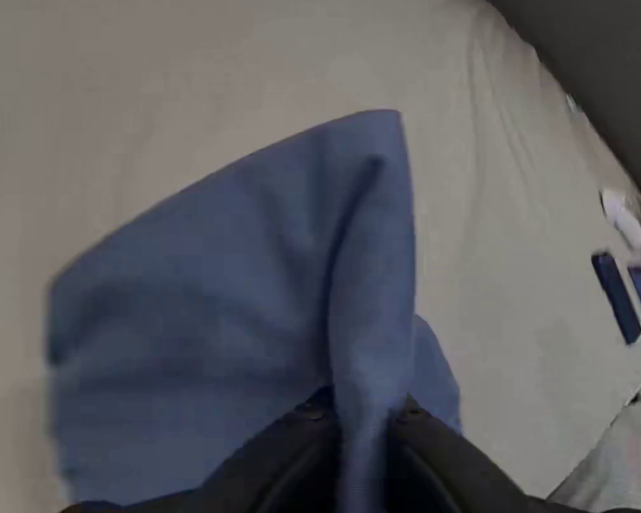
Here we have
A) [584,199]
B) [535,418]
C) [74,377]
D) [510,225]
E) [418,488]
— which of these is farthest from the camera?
[584,199]

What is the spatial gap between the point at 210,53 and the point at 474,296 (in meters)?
0.359

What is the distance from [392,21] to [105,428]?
25.35 inches

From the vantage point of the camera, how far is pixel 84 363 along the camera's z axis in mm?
172

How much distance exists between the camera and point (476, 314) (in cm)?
30.3

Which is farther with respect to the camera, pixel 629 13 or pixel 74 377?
pixel 629 13

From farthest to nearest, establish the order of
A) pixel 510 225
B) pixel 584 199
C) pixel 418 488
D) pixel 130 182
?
pixel 584 199 → pixel 510 225 → pixel 130 182 → pixel 418 488

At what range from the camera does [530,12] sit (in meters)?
0.816

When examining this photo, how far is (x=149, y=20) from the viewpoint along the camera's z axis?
0.317 meters

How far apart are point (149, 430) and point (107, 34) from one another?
36.4cm

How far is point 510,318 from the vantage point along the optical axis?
0.318 meters

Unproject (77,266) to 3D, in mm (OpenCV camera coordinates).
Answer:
(-155, 8, 199)

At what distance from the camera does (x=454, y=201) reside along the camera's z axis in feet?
1.179

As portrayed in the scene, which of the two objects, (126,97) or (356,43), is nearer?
(126,97)

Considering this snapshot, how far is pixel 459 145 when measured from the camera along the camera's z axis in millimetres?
413

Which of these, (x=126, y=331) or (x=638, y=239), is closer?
(x=126, y=331)

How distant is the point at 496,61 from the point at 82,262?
31.24 inches

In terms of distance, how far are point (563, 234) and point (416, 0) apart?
0.570m

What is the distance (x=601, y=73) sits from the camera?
2.163 ft

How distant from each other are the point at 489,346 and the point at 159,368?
0.264 m

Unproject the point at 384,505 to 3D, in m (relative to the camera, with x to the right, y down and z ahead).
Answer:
(0.015, 0.067, 0.081)

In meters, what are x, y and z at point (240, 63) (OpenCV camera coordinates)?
(-0.088, -0.198, 0.336)

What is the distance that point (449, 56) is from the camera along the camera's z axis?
0.537 m
